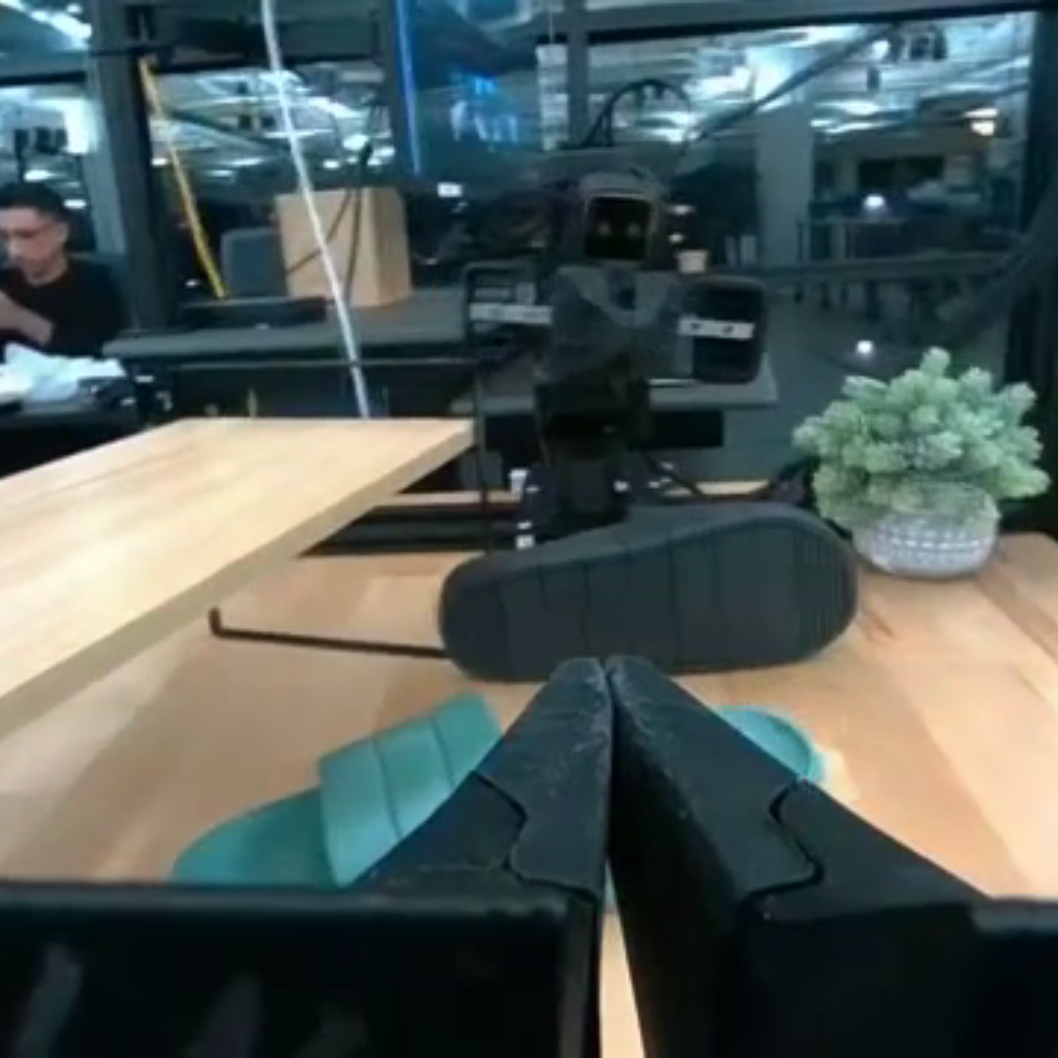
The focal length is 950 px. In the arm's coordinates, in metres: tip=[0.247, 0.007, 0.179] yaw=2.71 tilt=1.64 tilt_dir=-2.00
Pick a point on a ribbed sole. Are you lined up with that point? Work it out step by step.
Ribbed sole: pixel (709, 589)
Going straight down, the gripper lands: below the image
Error right in the image ≈ 0.093 m
Error up in the image ≈ 0.404 m
Image right, in the arm's axes = (cos(yaw), sin(yaw)) = (cos(2.71), sin(2.71)) = (-0.908, 0.418)
Image up, in the arm's axes = (-sin(yaw), cos(yaw)) = (-0.418, -0.908)
Move = error right · image right + error up · image up = 0.093 · (-0.908, 0.418) + 0.404 · (-0.418, -0.908) = (-0.253, -0.328) m
Goal = tip + move = (0.247, 0.007) + (-0.253, -0.328) = (-0.006, -0.321) m
Distance to move = √((-0.253)² + (-0.328)²) = 0.414 m
Lined up (within 0.02 m)? 0.414 ≥ 0.02, so no
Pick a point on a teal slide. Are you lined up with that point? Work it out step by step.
Teal slide: pixel (310, 839)
Going straight down, the gripper lands: below the image
Error right in the image ≈ -0.095 m
Error up in the image ≈ 0.216 m
Image right, in the arm's axes = (cos(yaw), sin(yaw)) = (cos(2.71), sin(2.71)) = (-0.908, 0.418)
Image up, in the arm's axes = (-sin(yaw), cos(yaw)) = (-0.418, -0.908)
Move = error right · image right + error up · image up = -0.095 · (-0.908, 0.418) + 0.216 · (-0.418, -0.908) = (-0.004, -0.236) m
Goal = tip + move = (0.247, 0.007) + (-0.004, -0.236) = (0.243, -0.229) m
Distance to move = √((-0.004)² + (-0.236)²) = 0.236 m
Lined up (within 0.02 m)? 0.236 ≥ 0.02, so no
